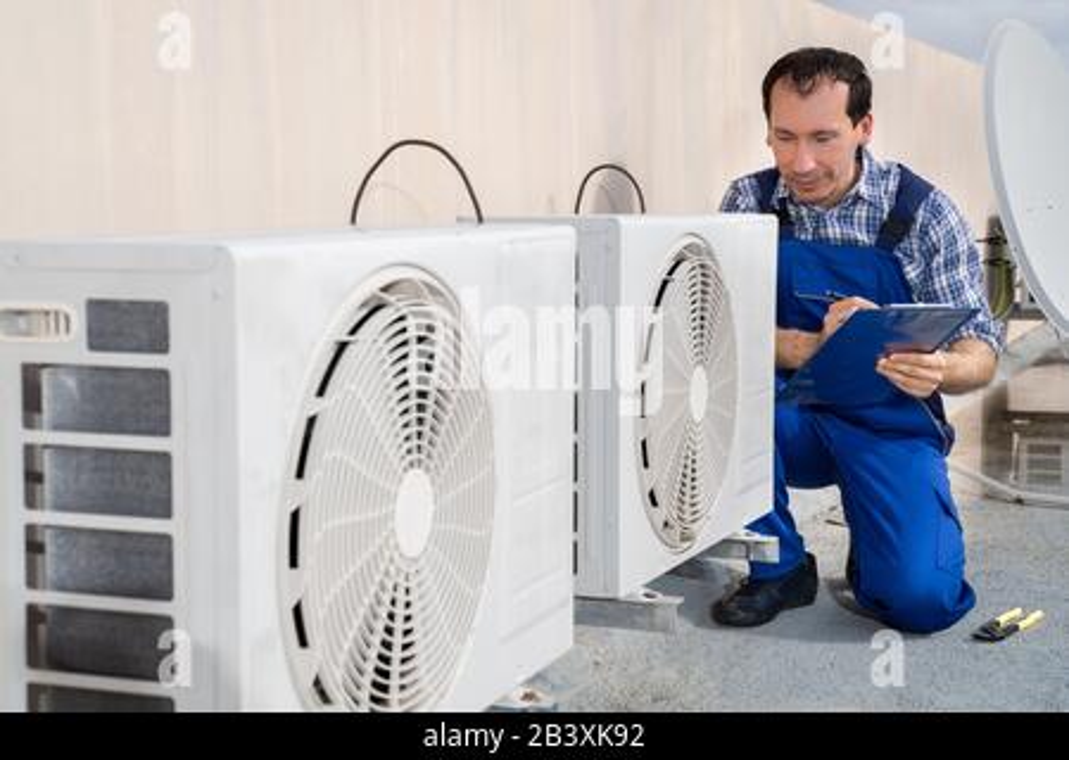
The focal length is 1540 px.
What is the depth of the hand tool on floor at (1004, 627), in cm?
316.0
